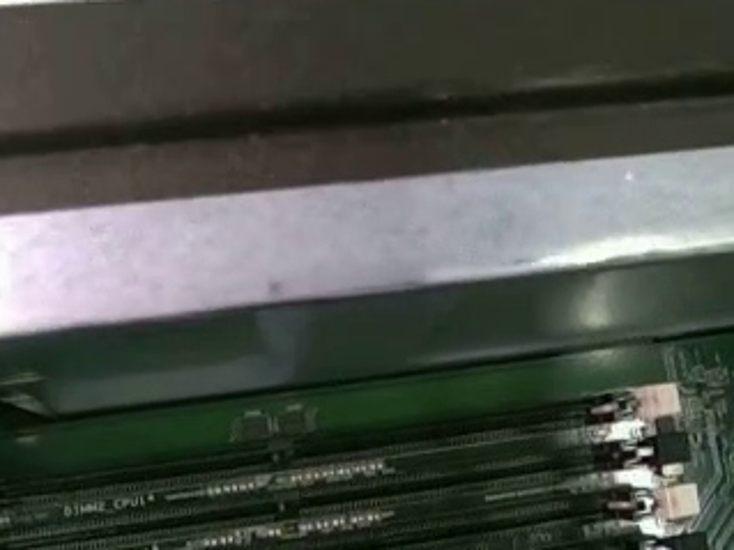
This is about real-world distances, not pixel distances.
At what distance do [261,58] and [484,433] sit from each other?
0.509 feet

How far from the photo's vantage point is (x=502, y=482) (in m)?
0.194

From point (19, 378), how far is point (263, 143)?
121 mm

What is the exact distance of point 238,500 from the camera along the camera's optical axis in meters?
0.190

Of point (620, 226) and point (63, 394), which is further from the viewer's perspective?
point (63, 394)

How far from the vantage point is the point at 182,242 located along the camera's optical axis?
0.050 metres

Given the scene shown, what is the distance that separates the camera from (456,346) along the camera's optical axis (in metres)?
0.183

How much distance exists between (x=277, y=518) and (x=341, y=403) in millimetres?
27

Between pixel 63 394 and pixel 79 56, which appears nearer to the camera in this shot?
pixel 79 56

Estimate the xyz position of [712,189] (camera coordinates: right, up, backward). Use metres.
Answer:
(0.021, 0.005, -0.054)

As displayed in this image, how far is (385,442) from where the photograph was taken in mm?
195

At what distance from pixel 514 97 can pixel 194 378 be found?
0.128m

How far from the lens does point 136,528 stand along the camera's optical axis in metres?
0.187

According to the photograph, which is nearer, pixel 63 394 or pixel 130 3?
pixel 130 3

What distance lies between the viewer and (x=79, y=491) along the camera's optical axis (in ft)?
0.616

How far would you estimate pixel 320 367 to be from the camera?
173mm

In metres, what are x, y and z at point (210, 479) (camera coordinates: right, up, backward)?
(-0.032, -0.042, -0.190)

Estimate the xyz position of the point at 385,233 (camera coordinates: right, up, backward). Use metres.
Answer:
(0.001, 0.002, -0.052)

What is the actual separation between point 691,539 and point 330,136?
156mm

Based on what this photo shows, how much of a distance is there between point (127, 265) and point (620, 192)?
0.028 m

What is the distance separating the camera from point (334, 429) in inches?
7.66
